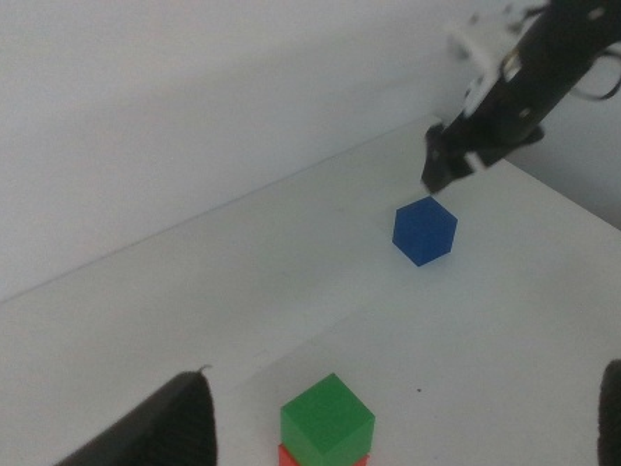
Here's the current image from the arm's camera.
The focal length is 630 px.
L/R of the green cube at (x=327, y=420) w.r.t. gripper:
Left.
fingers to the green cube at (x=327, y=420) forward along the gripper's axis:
28.7 cm.
